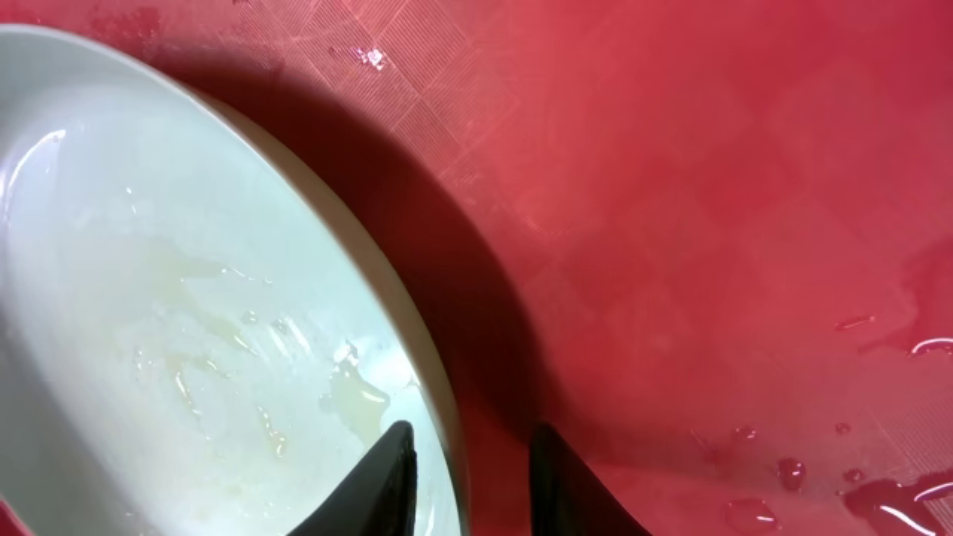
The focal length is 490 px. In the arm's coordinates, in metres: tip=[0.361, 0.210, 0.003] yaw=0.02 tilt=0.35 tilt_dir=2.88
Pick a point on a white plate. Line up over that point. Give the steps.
White plate: at (219, 356)
Spot straight below the gripper: (471, 443)
Offset right in the picture: about -0.068 m
Offset up in the picture: about 0.003 m
Picture right, in the arm's axes = (cos(yaw), sin(yaw)) = (cos(0.02), sin(0.02)) = (1.000, 0.020)
Picture up, in the arm's axes = (-sin(yaw), cos(yaw)) = (-0.020, 1.000)
Move = offset right * picture right + offset up * picture up = -0.068 * (1.000, 0.020) + 0.003 * (-0.020, 1.000) = (-0.068, 0.002) m
Target = tip + move = (0.361, 0.210) + (-0.068, 0.002) = (0.293, 0.212) m
Length of the move = sqrt((-0.068)^2 + 0.002^2) = 0.068 m
Lined up to begin with (within 0.02 m)? 0.068 >= 0.02, so no
